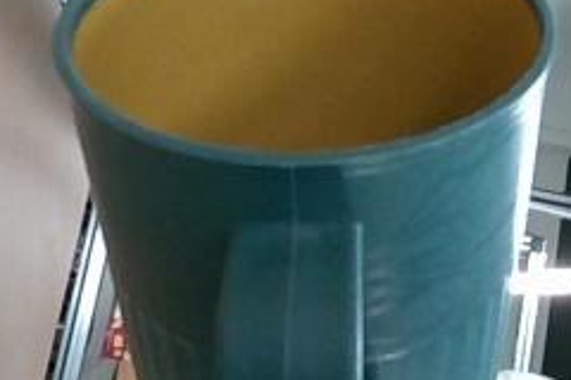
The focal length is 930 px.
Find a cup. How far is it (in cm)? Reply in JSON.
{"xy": [305, 96], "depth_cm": 18.7}
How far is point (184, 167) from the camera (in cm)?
11.8
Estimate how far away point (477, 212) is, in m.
0.127
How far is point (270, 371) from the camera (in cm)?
10.9
